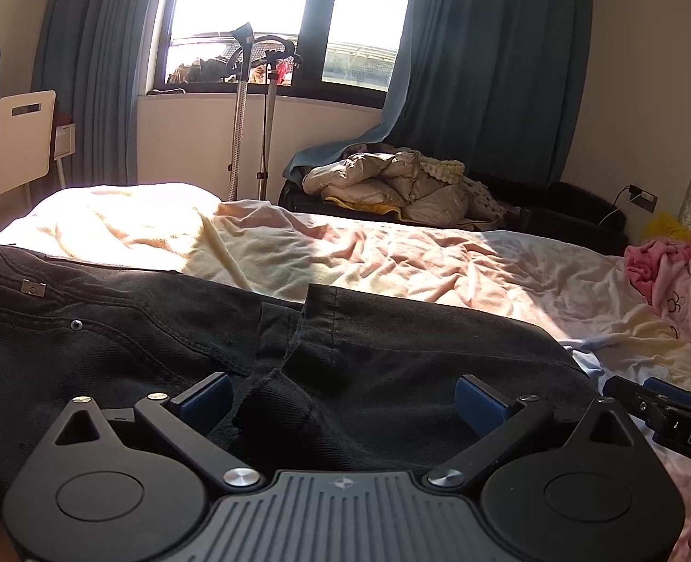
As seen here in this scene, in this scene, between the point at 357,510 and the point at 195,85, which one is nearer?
the point at 357,510

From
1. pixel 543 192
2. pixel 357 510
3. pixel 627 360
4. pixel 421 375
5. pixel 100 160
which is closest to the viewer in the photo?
pixel 357 510

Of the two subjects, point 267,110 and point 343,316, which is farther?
point 267,110

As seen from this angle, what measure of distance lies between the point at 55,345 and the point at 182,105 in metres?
1.68

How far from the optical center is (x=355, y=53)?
61.95 inches

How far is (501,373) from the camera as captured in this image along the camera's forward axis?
0.799 ft

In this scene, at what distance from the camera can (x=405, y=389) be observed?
0.23 m

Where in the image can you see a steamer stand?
(271,118)

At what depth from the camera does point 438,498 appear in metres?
0.05

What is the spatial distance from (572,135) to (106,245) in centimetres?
233.8

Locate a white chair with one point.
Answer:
(23, 141)

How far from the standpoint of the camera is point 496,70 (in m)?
1.50

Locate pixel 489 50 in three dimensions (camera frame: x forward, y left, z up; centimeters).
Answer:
(141.7, -74.9, 120.9)

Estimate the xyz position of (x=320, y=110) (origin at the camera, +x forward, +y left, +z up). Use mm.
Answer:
(1583, 124, 848)

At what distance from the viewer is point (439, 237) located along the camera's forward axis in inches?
25.11

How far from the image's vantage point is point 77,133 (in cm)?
128.0

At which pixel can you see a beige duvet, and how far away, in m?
[395, 183], 1.287 m

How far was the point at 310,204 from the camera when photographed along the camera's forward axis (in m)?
1.25

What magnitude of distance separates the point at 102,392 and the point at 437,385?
22.3cm

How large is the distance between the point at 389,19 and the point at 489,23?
0.54 meters
